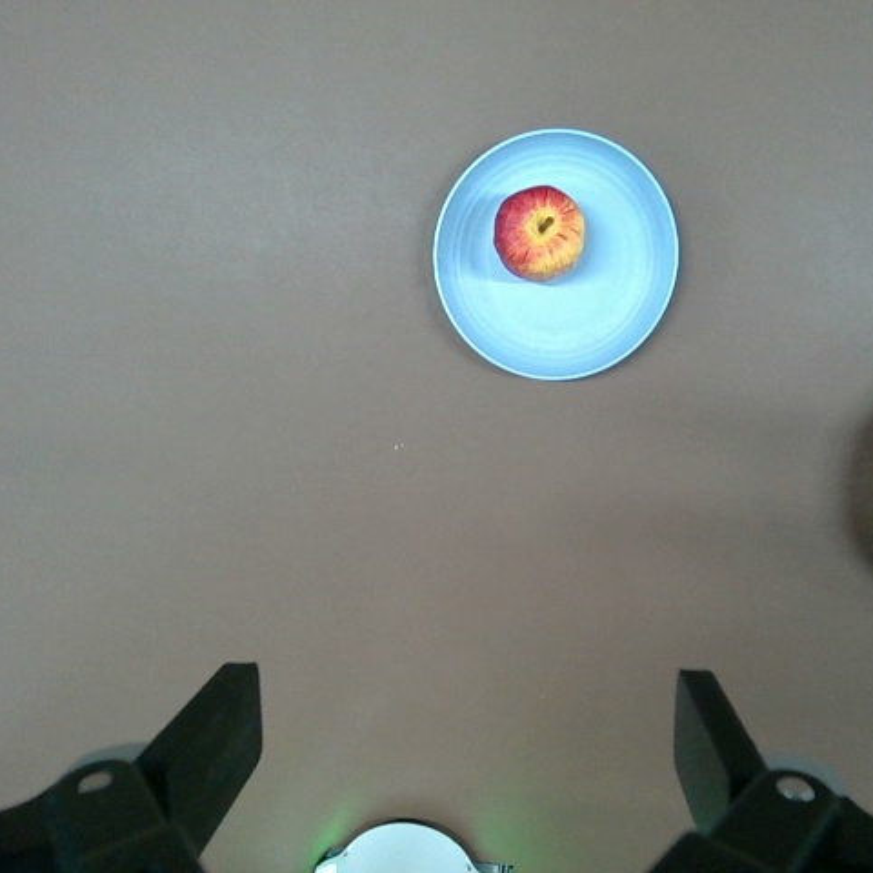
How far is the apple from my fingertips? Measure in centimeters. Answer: 43.0 cm
